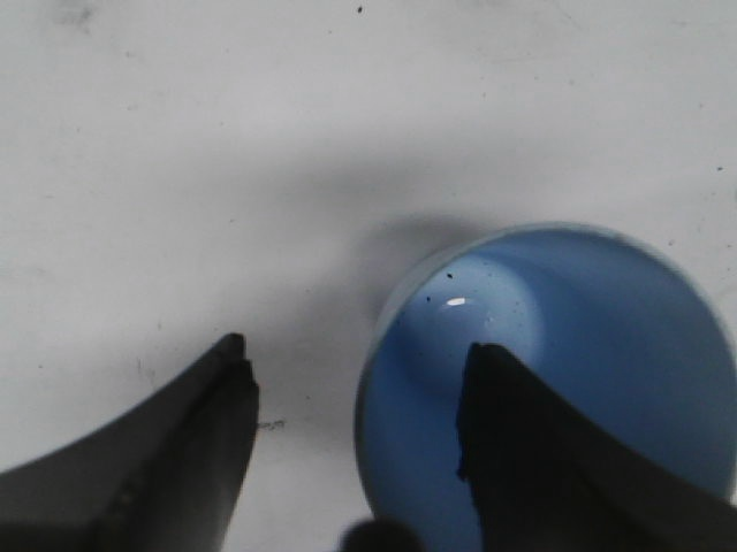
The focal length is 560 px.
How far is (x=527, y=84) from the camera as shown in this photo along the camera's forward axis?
7.34 inches

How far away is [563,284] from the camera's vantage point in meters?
0.179

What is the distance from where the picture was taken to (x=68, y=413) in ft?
0.602

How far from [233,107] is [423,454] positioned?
0.123 metres

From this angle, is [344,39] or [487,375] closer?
[487,375]

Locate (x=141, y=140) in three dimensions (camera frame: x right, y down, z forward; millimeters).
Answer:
(-73, -35, 181)

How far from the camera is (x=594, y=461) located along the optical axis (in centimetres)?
7.8

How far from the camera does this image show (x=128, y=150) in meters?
0.181

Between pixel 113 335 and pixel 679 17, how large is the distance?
0.213 meters

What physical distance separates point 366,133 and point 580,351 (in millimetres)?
97

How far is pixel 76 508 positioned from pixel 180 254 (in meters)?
0.129

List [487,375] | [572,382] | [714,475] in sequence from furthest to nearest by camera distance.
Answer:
[572,382]
[714,475]
[487,375]

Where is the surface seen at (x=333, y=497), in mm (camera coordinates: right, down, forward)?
(-12, 82, 189)

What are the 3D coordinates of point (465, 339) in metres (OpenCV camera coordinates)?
(0.032, 0.030, 0.188)

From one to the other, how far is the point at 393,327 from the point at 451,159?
0.059 m

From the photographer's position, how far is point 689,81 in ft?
0.620

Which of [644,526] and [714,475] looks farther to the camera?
[714,475]

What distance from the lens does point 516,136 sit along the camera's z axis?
0.613 ft

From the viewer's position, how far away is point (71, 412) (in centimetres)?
18.4

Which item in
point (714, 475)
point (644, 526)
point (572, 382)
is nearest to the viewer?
point (644, 526)

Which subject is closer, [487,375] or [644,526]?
[644,526]

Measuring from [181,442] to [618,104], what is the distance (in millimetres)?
171

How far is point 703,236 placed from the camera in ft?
0.627
